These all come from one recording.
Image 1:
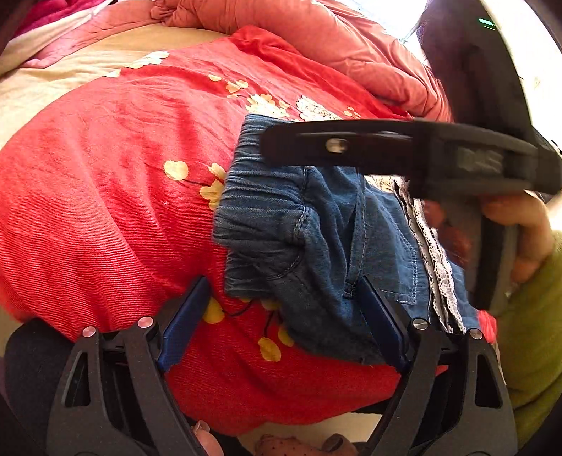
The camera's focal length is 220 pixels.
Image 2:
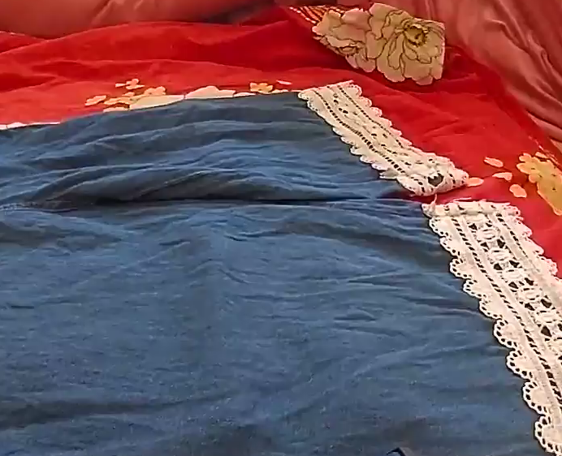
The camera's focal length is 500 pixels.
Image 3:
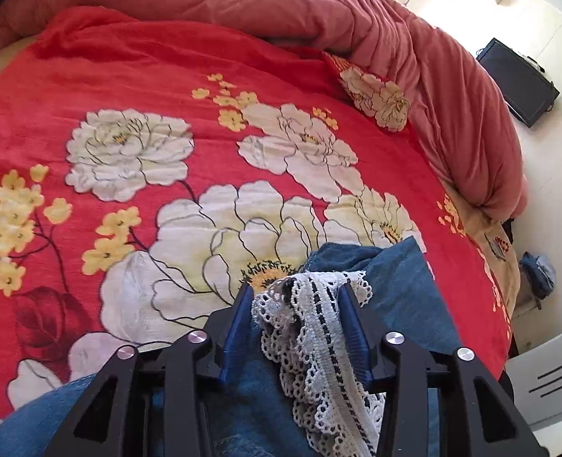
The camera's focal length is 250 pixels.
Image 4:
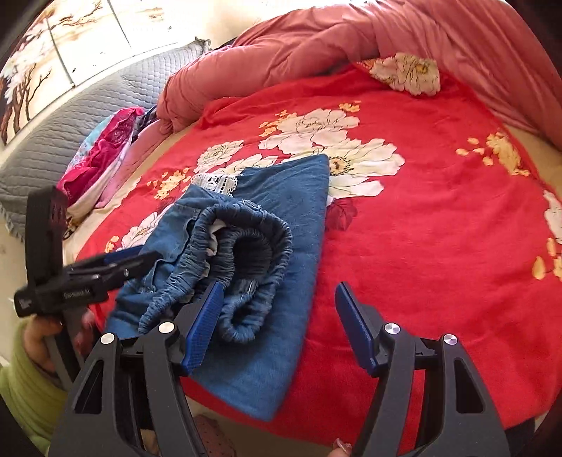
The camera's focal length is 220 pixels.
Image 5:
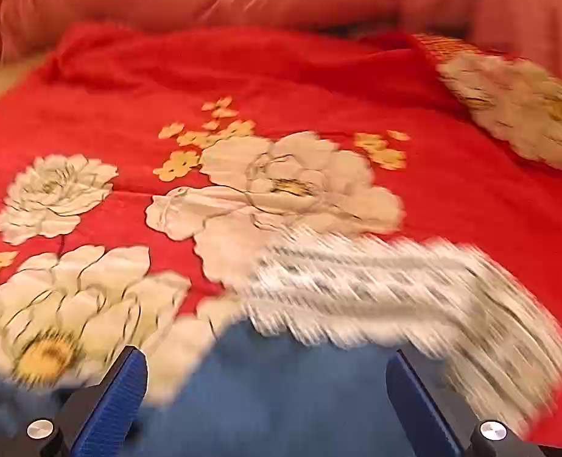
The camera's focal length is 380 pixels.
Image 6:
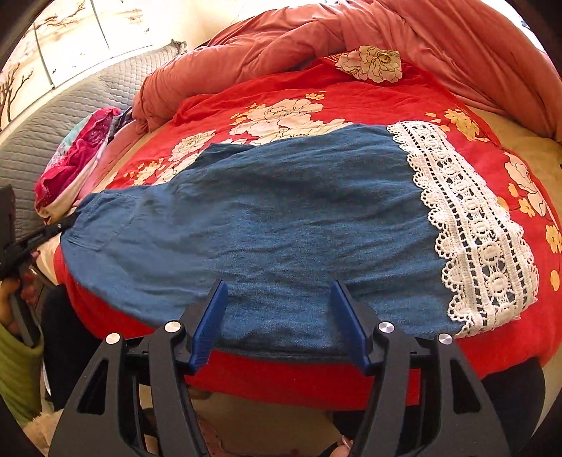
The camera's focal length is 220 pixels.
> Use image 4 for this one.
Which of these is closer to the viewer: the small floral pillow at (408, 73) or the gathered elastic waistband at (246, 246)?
Looks like the gathered elastic waistband.
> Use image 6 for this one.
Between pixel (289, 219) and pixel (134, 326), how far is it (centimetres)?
My estimate is 16.3 centimeters.
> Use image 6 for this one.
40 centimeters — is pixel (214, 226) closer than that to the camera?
yes
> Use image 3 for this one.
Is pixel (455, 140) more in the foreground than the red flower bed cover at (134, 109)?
no
